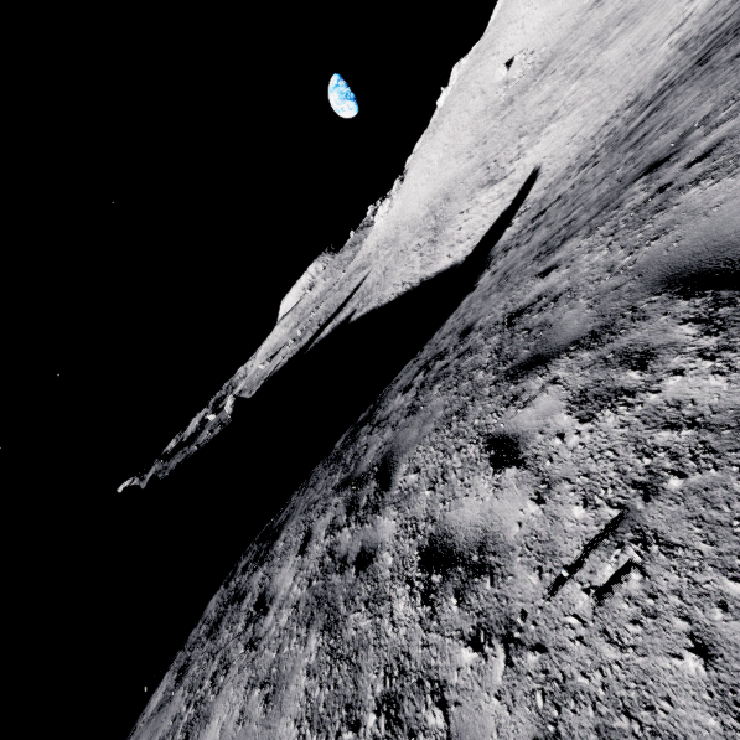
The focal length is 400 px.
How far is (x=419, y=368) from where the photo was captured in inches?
411

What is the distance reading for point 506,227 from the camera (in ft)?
87.8

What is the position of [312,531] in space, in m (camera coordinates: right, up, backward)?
(-0.90, -2.56, -6.41)

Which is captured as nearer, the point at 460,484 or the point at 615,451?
the point at 615,451

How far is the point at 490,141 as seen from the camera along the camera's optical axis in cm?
4731

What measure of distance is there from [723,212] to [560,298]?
1.90 meters

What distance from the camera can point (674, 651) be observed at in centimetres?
153

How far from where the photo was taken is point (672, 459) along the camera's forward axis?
80.5 inches

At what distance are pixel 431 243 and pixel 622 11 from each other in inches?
927

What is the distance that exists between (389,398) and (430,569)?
7.45m

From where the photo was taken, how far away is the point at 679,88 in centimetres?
872

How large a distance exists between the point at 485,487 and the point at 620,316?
71.8 inches

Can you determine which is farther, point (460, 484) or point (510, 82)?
point (510, 82)

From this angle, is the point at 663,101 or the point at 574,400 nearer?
the point at 574,400

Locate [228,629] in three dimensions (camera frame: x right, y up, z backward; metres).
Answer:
(-2.25, -4.13, -6.49)

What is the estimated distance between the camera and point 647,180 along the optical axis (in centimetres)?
534

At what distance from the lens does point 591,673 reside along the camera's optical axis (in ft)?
5.66

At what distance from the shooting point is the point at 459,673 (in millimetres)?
2307

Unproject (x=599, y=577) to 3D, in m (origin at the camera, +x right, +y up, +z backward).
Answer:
(1.14, -1.02, -1.97)

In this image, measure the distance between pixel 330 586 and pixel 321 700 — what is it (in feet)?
4.22

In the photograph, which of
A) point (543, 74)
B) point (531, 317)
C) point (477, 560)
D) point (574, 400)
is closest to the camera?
point (477, 560)

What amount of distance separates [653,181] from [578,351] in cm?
343

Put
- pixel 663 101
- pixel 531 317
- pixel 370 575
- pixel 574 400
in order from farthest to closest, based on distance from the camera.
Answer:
1. pixel 663 101
2. pixel 531 317
3. pixel 370 575
4. pixel 574 400
